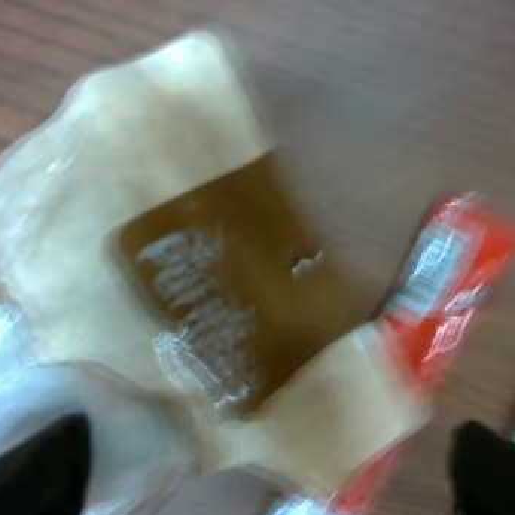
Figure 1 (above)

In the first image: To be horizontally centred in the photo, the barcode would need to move left.
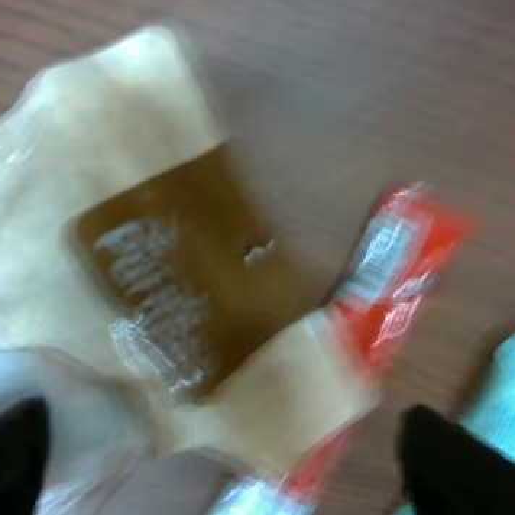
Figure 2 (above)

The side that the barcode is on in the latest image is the right.
